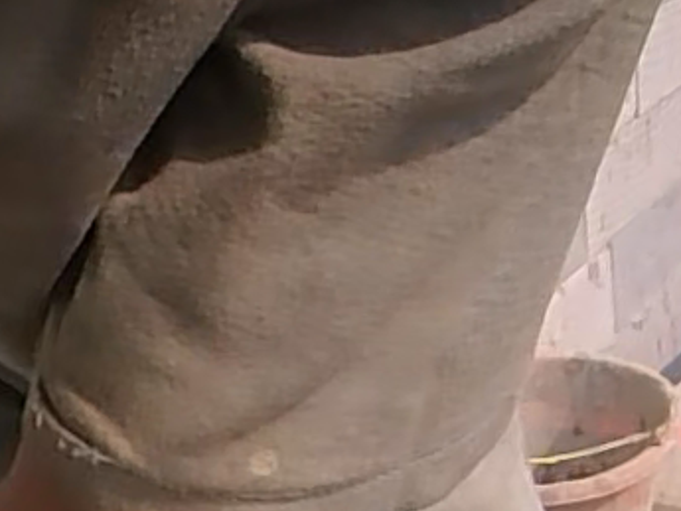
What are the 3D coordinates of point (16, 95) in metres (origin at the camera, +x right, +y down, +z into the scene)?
(-0.057, -0.028, 0.201)

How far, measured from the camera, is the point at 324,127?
21.1cm

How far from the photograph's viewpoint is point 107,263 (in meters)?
0.232

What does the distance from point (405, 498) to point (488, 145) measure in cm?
9.9

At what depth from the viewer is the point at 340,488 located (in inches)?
10.35

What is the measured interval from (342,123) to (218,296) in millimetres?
44

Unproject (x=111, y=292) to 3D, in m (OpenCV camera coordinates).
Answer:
(-0.047, 0.008, 0.233)

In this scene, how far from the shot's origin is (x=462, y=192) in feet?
0.773

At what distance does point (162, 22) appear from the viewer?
0.196m

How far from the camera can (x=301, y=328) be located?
231mm

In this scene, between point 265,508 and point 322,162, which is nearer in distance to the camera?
point 322,162

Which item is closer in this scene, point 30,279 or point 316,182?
point 316,182

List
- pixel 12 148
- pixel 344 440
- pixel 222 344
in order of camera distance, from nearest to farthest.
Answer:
pixel 12 148 < pixel 222 344 < pixel 344 440

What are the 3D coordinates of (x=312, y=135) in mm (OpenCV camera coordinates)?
(-5, -23, 211)

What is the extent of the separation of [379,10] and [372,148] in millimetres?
27

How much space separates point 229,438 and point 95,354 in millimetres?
33

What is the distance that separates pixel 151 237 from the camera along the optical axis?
0.740 feet

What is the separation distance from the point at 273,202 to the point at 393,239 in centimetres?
3.0

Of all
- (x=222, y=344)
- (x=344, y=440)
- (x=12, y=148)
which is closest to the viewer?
(x=12, y=148)

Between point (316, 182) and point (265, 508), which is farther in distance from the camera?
point (265, 508)

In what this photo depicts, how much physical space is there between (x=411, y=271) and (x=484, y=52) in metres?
0.052

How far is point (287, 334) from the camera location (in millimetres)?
231

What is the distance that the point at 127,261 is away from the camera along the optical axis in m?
0.229
